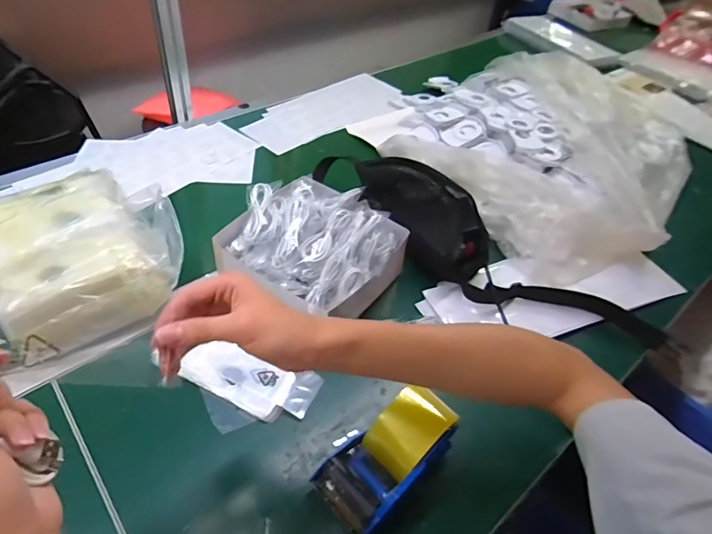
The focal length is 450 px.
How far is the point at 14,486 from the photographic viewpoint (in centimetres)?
23.6

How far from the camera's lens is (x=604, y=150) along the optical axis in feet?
2.939

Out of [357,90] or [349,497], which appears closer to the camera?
[349,497]

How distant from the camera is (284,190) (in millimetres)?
658

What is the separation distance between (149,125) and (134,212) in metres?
1.055

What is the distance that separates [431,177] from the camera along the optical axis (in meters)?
0.754

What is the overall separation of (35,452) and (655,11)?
211.5 cm

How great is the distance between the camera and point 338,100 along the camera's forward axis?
1.139m

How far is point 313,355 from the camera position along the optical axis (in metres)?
0.345

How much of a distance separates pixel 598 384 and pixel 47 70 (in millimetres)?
1985

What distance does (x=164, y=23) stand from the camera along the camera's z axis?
32.71 inches

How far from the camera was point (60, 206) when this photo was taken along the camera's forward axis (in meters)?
0.560

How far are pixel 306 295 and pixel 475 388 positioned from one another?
0.245 meters

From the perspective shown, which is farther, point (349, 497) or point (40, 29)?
point (40, 29)

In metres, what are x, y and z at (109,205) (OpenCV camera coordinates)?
(-0.330, -0.083, 0.573)

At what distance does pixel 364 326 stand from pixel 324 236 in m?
0.247

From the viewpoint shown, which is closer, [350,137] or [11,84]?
[350,137]

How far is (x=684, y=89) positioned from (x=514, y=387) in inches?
54.79

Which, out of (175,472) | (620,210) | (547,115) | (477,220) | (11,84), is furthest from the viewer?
(11,84)

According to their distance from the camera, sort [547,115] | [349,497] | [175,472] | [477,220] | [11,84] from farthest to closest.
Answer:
[11,84]
[547,115]
[477,220]
[175,472]
[349,497]

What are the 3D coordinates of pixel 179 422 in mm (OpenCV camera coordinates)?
(-211, 185, 519)

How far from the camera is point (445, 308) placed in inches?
26.81

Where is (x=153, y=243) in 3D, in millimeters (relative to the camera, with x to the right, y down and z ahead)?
(-268, -32, 571)
